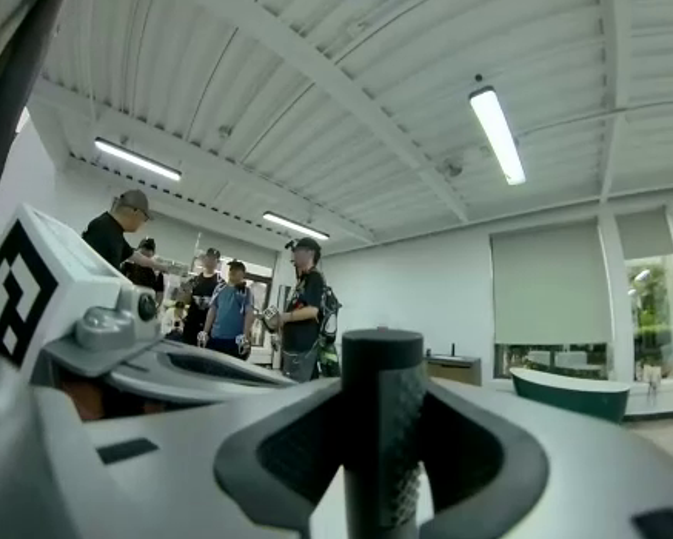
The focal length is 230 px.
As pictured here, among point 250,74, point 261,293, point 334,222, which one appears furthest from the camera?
point 261,293

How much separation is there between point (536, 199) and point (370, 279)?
3088mm

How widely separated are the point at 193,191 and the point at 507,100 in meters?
4.475

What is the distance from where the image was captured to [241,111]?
196.1 centimetres

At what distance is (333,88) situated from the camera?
4.701 ft

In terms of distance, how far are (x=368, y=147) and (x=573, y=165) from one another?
2331 mm

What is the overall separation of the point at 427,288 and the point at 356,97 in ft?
9.433

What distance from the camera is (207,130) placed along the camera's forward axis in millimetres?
2228

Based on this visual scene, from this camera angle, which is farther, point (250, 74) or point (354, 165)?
point (354, 165)

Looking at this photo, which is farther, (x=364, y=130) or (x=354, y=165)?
(x=354, y=165)

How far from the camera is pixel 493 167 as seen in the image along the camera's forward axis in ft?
6.735

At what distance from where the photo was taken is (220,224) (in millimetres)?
4458

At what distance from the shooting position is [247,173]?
288.9 cm

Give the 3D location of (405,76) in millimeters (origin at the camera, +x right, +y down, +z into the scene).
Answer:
(454, -1454, 1376)

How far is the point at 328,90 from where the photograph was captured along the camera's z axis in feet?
4.735

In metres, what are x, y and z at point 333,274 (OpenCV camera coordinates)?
(-0.072, 0.121, 5.220)

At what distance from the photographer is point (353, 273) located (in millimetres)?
4778

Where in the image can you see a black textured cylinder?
(381, 481)
